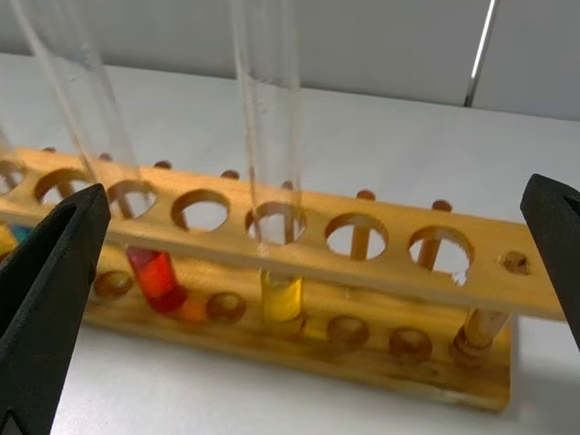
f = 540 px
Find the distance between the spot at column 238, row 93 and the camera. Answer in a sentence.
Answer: I'd say 15.7 in.
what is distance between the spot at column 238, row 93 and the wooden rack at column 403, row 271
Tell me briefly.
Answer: Estimated: 9.8 in.
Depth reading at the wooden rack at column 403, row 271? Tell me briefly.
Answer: Looks like 7.3 in.
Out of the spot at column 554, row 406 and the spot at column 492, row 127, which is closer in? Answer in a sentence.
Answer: The spot at column 554, row 406 is nearer.
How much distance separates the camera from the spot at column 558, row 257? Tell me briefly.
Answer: Roughly 4.4 in from the viewpoint.
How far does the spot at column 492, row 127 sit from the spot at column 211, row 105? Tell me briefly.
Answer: Looks like 7.7 in.
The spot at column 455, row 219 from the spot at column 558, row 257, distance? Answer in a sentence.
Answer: It comes to 3.4 in.
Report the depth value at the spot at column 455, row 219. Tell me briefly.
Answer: 7.8 in or so.
